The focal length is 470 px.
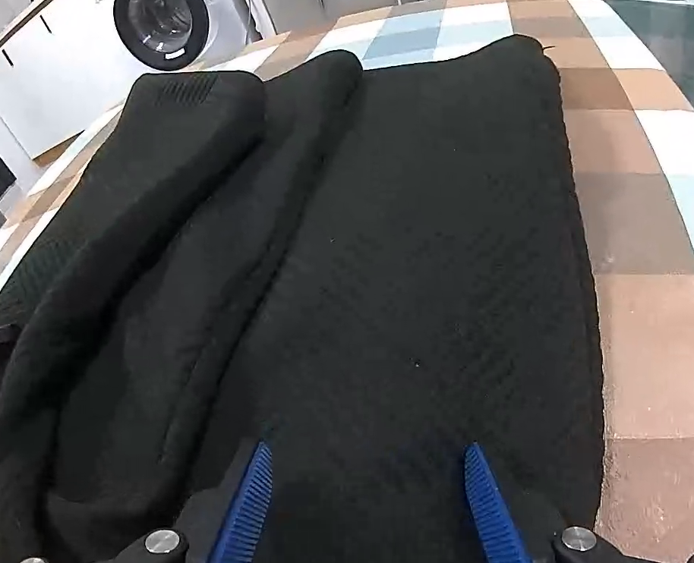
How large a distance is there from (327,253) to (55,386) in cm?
14.4

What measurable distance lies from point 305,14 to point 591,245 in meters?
1.775

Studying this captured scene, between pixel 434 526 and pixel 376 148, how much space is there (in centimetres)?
19.5

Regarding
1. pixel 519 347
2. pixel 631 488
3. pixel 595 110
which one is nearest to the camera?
pixel 631 488

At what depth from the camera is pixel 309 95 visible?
28.9 cm

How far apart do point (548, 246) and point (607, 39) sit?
0.937 feet

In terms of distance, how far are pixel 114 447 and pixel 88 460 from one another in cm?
1.6

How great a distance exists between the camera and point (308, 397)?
157 millimetres

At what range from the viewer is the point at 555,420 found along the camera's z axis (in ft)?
0.409

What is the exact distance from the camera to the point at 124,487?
0.151 meters

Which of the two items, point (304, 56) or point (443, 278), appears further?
point (304, 56)

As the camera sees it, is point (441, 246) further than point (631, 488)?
Yes

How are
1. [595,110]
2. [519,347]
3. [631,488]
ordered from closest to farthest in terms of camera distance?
[631,488] < [519,347] < [595,110]

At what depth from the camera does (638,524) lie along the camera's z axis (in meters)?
0.103

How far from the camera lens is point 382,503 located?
12.5cm

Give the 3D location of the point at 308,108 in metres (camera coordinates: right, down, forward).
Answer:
(-0.025, -0.111, 0.282)

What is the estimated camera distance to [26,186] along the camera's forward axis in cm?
284.2

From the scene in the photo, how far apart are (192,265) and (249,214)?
0.038 metres

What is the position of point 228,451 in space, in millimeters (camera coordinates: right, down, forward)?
(-42, 59, 154)

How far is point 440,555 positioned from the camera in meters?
0.110

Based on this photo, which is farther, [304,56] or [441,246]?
[304,56]

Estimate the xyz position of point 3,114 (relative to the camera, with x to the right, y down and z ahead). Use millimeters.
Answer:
(-2526, -1333, 2597)

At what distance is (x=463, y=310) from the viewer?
16.1cm
